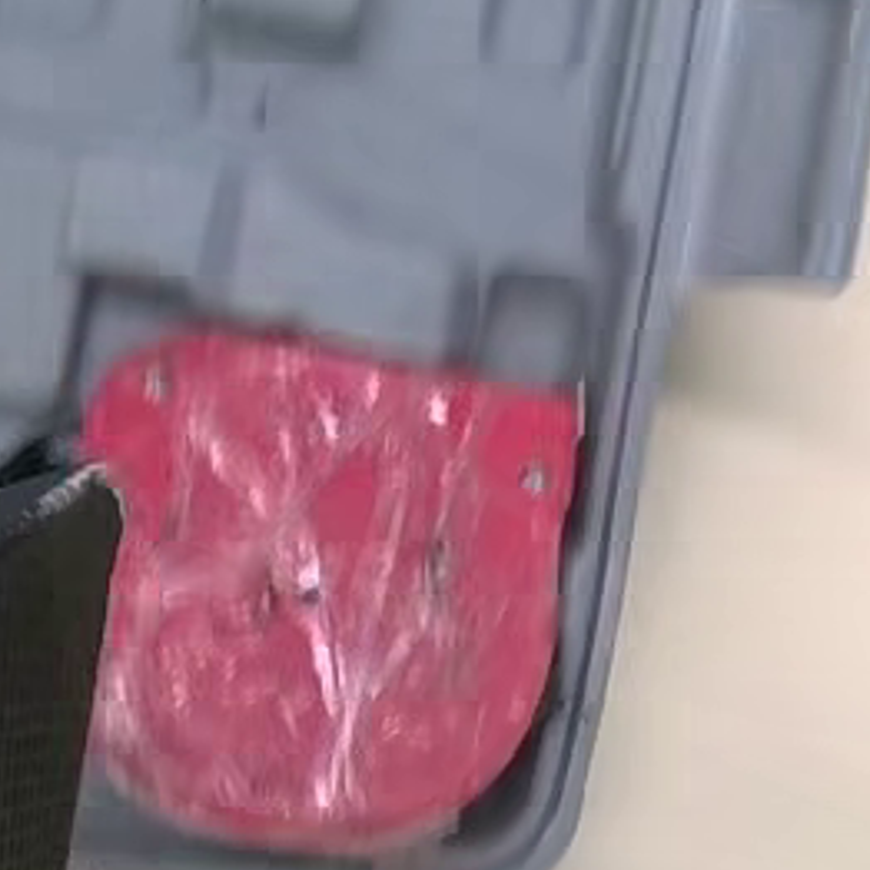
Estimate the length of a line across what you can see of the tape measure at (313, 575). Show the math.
True size ≈ 5.6 cm
Endpoints: (278, 845), (342, 354)
Apparent size = √((342 − 278)² + (845 − 354)²) = 495 px
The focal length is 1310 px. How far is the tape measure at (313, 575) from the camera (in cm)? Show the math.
Distance from the camera = focal length × true size / apparent size = 1310 × 5.6 / 495 = 14.8 cm
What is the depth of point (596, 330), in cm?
16.6
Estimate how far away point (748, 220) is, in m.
0.153
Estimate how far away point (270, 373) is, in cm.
15.0
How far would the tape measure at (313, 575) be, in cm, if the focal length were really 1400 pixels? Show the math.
Distance from the camera = focal length × true size / apparent size = 1400 × 5.6 / 495 = 15.8 cm
